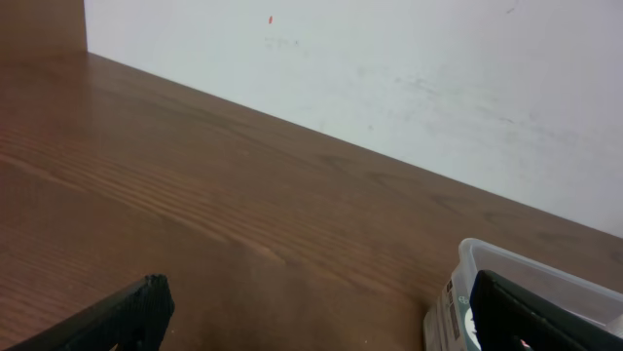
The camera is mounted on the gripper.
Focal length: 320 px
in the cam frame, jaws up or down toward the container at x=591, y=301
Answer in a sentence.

The gripper should go down.

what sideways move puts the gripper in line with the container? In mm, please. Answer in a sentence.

That's 249 mm to the right.

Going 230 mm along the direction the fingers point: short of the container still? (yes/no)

No.

